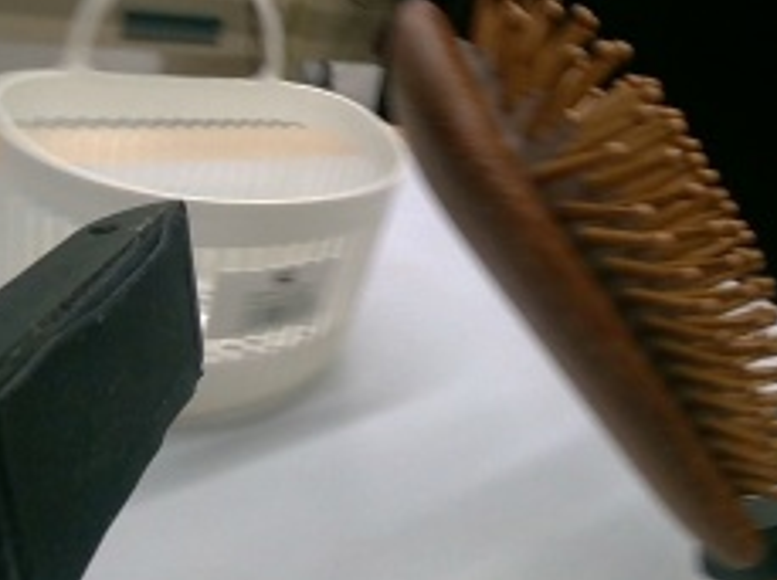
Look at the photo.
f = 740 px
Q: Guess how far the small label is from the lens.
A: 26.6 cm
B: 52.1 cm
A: A: 26.6 cm
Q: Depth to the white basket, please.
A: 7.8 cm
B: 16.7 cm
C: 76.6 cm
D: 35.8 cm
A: D: 35.8 cm
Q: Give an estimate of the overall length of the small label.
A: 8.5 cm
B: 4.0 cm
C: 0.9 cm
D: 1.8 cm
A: B: 4.0 cm
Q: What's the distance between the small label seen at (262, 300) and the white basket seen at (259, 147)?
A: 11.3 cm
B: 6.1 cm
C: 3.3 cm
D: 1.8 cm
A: A: 11.3 cm
